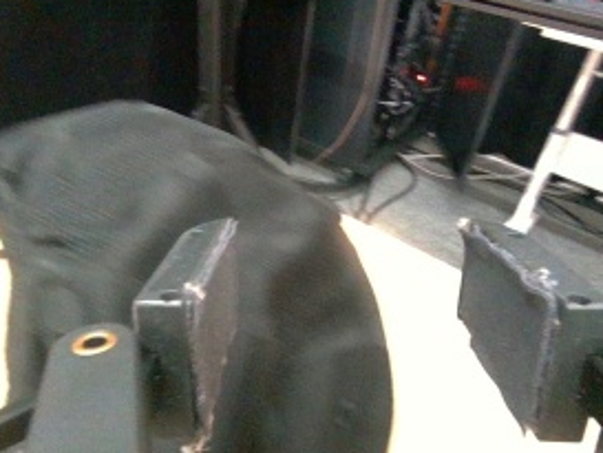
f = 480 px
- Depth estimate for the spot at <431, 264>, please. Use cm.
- 53.0 cm
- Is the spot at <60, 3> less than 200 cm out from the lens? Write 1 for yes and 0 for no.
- 1
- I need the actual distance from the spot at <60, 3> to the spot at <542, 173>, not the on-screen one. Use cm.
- 153.7 cm
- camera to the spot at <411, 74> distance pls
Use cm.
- 186.6 cm
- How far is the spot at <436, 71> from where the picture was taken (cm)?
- 198.0 cm
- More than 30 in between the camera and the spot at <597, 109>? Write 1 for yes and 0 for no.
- 1
